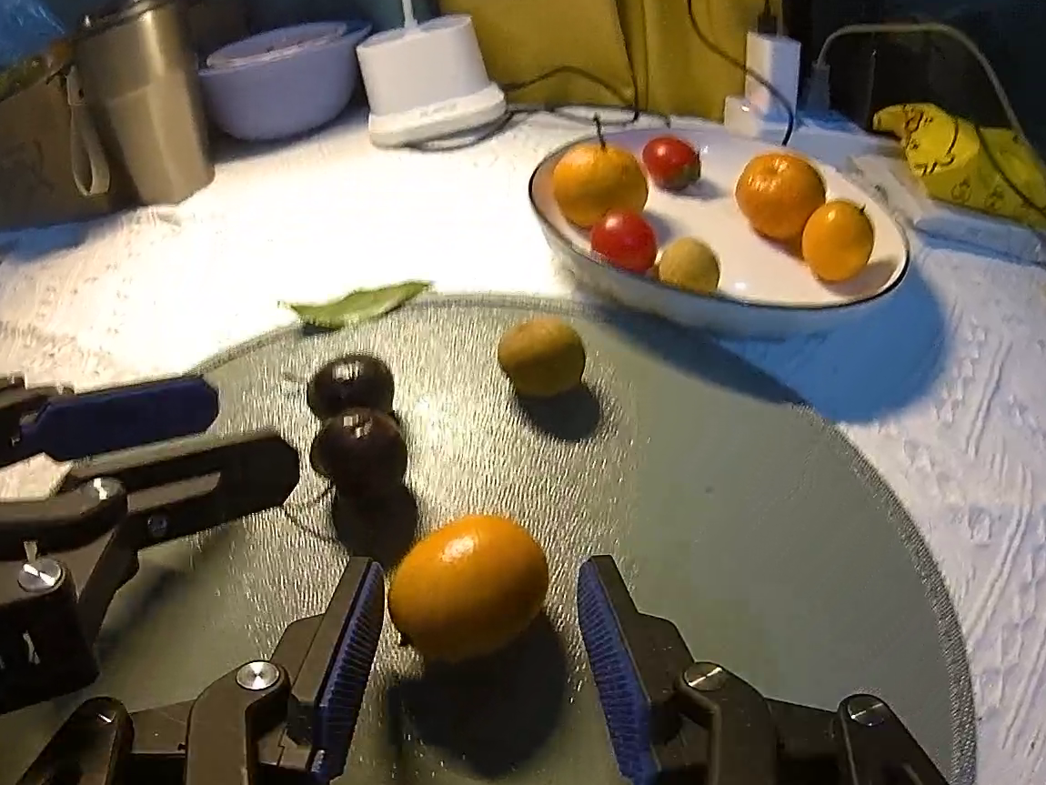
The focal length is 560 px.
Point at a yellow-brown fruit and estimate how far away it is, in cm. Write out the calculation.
Location: (541, 356)
Edge pixels: (504, 372), (583, 342)
Size in the image = √((583 − 504)² + (372 − 342)²) = 85 px
Actual size ≈ 2.6 cm
Depth = focal length × actual size / size in the image = 560 × 2.6 / 85 = 17.1 cm
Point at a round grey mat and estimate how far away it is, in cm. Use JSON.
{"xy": [716, 518], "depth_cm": 14.6}
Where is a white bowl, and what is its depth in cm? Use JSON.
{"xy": [277, 77], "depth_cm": 33.5}
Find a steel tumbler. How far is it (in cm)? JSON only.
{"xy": [147, 100], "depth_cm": 28.0}
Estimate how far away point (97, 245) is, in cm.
32.2
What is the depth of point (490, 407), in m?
0.183
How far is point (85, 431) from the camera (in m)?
0.125
